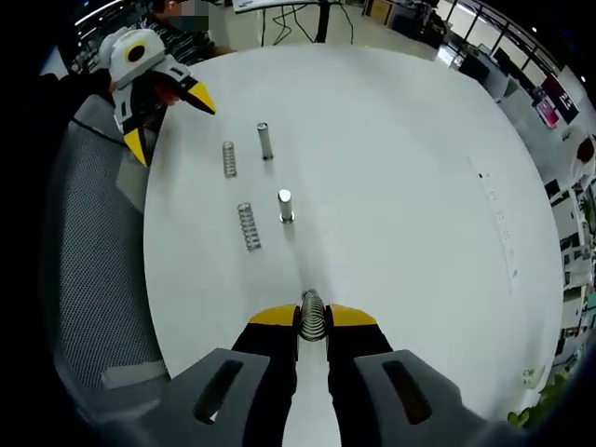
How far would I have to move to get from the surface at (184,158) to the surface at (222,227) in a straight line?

Approx. 136 mm.

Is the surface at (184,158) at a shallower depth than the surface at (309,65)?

Yes.

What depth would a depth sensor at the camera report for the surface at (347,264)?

Approx. 209 mm.

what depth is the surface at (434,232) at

Approx. 226 mm.

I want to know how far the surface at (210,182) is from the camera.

Approx. 236 mm.

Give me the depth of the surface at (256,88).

Approx. 302 mm.

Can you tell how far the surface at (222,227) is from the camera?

Approx. 217 mm.

